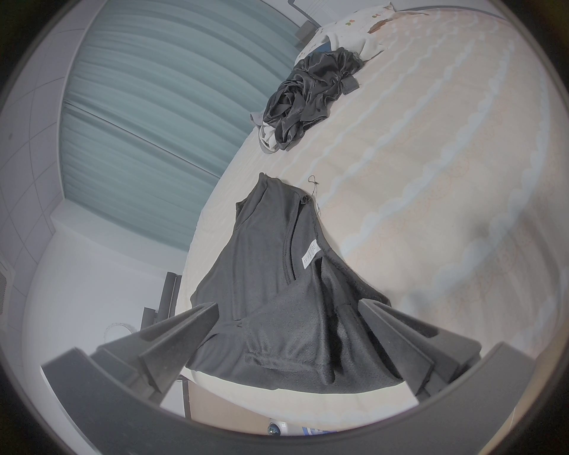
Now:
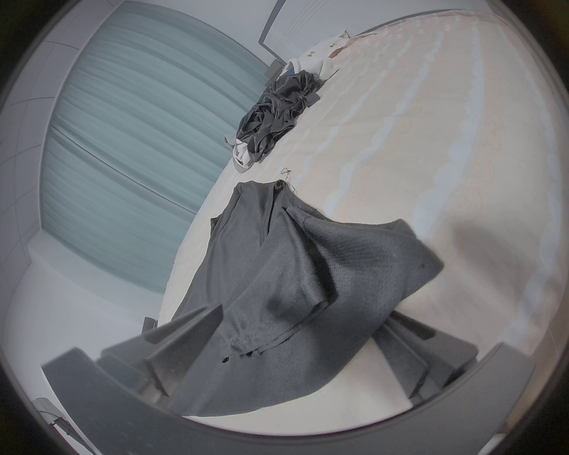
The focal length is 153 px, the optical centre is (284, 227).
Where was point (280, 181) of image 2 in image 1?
[306, 197]
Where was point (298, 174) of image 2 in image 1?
[325, 192]
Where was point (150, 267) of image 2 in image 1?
[173, 226]
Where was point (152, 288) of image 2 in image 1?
[176, 245]
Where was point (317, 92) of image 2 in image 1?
[356, 77]
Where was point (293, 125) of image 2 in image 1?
[326, 116]
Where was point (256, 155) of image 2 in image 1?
[284, 144]
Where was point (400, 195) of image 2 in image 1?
[403, 270]
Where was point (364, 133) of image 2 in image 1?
[398, 173]
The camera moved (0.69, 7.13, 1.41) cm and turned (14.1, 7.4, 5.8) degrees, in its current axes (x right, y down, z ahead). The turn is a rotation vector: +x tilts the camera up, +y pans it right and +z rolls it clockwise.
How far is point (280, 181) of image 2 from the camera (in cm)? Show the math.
In image 1: (306, 197)
Lens distortion: small
Without the rotation = (306, 197) rotated by (-14.1, -7.4, -5.8) degrees = (285, 234)
Parallax in y = 234 - 181 = 53 px
Pixels from centre = 234 - 227 = 7 px
Depth = (focal length · move down - pixels from centre · move ahead) / parallax = (153 · 7.13 - 7 · 1.41) / 53 = (1090.89 - 9.87) / 53 = 1081.02 / 53 = 20.4 cm
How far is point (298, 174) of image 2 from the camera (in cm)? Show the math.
In image 1: (325, 192)
Lens distortion: small
Without the rotation = (325, 192) rotated by (-14.1, -7.4, -5.8) degrees = (302, 228)
Parallax in y = 228 - 174 = 54 px
Pixels from centre = 228 - 227 = 1 px
Depth = (focal length · move down - pixels from centre · move ahead) / parallax = (153 · 7.13 - 1 · 1.41) / 54 = (1090.89 - 1.41) / 54 = 1089.48 / 54 = 20.2 cm
